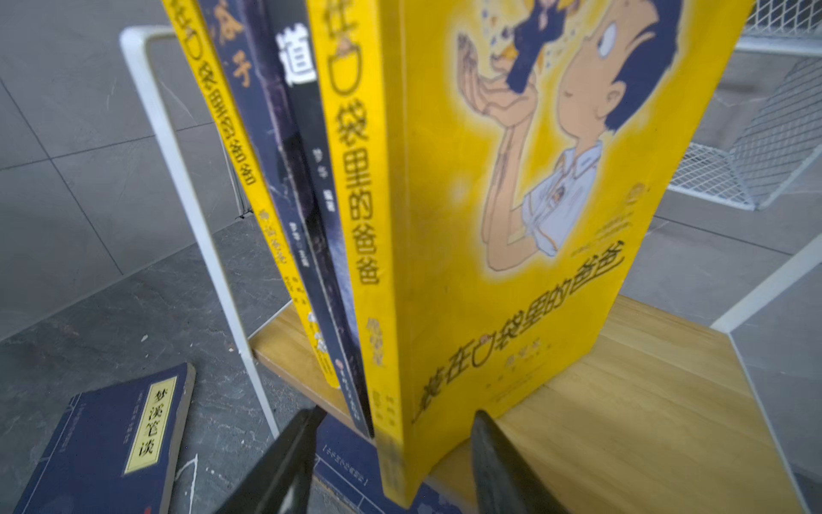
Of the yellow book located at [252, 180] and the navy book located at [107, 463], which one is farther from the gripper's fingertips?
the navy book

As seen in the frame, should the yellow book located at [252, 180] be carried up or down to reach the yellow label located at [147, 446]?
down

Is it necessary for the yellow label to move right to become aligned with the motionless gripper? Return a boolean.
true

Against the yellow book located at [252, 180], is the yellow label farther from or nearer to the camera? Reply farther or closer.
farther

